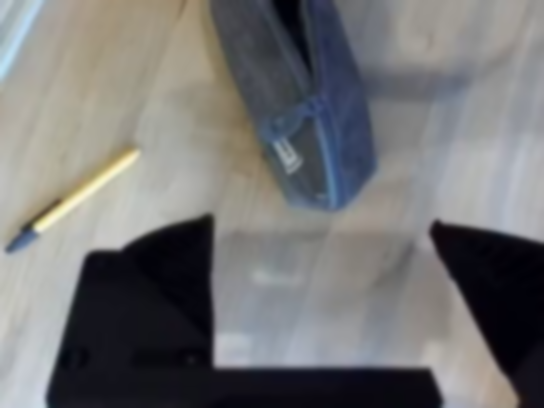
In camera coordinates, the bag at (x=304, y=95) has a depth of 12.1 inches.
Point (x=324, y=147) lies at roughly 12.3 inches from the camera.
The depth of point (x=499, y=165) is 15.2 inches.
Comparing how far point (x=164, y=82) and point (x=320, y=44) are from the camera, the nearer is point (x=320, y=44).
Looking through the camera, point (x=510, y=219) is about 14.9 inches away.
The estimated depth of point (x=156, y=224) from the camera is 15.3 inches.
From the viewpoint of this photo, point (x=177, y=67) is 16.1 inches away.
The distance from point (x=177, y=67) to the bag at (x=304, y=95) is 6.1 inches.
